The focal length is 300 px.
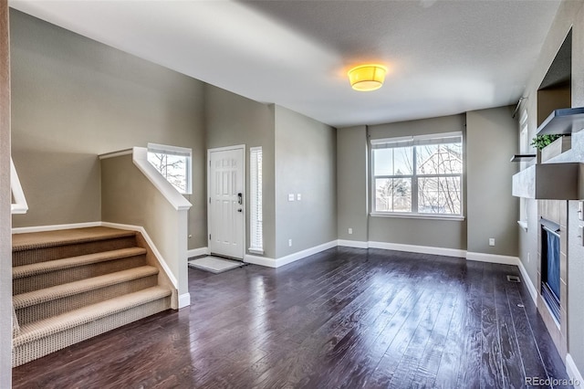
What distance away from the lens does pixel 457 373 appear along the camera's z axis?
6.69 feet

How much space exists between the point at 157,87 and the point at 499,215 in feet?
20.0

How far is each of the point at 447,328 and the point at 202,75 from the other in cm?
369

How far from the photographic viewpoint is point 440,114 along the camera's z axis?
5.44 m

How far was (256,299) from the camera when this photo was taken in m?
3.43

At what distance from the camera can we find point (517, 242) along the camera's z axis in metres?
4.82

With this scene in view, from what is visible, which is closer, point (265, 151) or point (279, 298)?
point (279, 298)

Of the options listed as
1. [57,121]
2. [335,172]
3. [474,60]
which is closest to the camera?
[474,60]

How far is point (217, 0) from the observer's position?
2.15 metres

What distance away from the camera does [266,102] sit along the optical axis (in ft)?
15.8

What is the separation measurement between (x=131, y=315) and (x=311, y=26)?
3.08m

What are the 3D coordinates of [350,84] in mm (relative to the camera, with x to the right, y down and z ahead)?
(718, -1341, 3668)

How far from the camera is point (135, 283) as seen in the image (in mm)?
3162

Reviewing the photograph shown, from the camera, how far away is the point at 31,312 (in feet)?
8.00

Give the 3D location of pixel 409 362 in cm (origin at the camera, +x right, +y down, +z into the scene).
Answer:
(85, 121, 217)

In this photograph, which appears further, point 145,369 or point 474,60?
point 474,60

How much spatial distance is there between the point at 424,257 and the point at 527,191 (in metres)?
3.47

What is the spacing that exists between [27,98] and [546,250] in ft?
19.7

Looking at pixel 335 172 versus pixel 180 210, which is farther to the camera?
pixel 335 172

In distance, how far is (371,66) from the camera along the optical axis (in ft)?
10.6

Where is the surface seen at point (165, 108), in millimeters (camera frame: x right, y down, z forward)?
(-2199, -1500, 5234)

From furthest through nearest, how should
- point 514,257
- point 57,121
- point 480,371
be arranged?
1. point 514,257
2. point 57,121
3. point 480,371

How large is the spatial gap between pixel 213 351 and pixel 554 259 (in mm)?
2952
